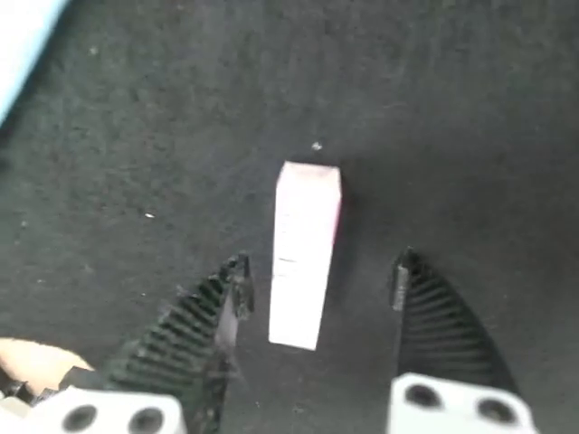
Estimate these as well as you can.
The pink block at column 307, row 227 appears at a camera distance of 114 mm.
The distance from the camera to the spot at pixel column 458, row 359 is 87 mm.
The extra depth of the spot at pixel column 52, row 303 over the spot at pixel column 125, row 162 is 36 mm.
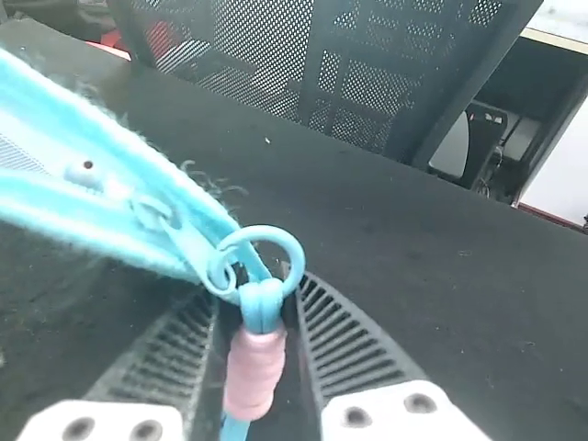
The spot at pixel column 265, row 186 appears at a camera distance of 368 mm.
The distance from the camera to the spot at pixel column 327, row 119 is 515 mm.
